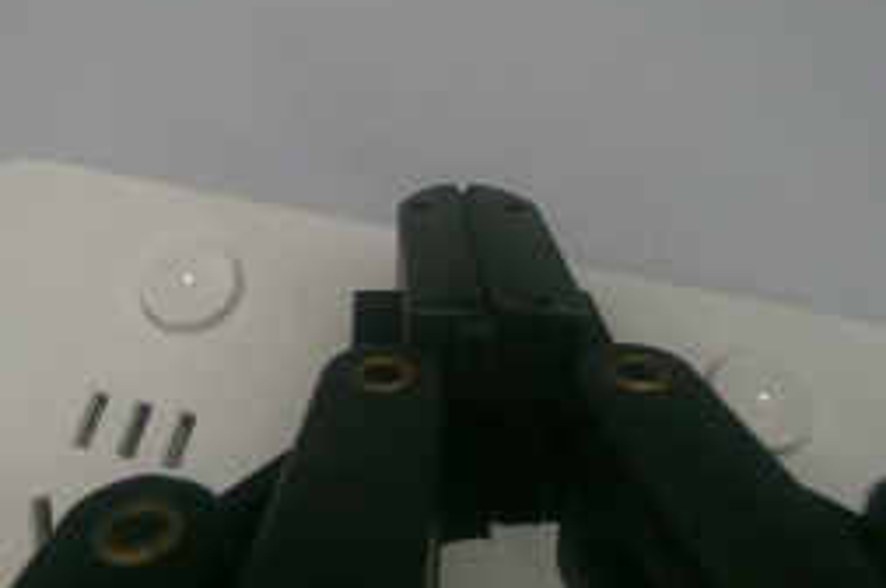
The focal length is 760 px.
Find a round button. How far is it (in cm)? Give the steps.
Pixel: (190, 278)
Opposite edges: (141, 287), (236, 287)
Size in the image = 236 - 141 = 95 px
True size ≈ 1.4 cm
Distance from the camera = focal length · true size / size in the image = 760 · 1.4 / 95 = 11.2 cm
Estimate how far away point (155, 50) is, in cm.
17.9
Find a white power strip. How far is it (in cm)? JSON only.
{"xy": [40, 372], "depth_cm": 10.6}
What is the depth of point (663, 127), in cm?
17.1
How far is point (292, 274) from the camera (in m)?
0.115
